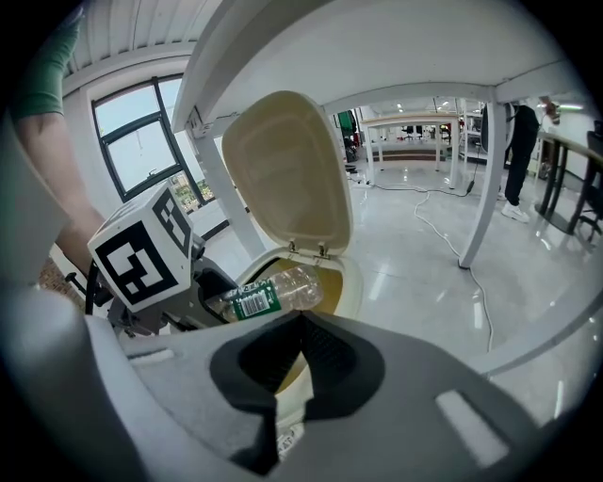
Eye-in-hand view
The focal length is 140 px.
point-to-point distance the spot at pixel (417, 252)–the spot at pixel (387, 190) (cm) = 95
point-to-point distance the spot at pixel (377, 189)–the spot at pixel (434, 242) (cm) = 96
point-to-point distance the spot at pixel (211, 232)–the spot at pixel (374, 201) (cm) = 196
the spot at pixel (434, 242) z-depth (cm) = 62
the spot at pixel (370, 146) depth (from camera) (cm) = 127
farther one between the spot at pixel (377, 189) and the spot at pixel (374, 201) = spot at pixel (377, 189)
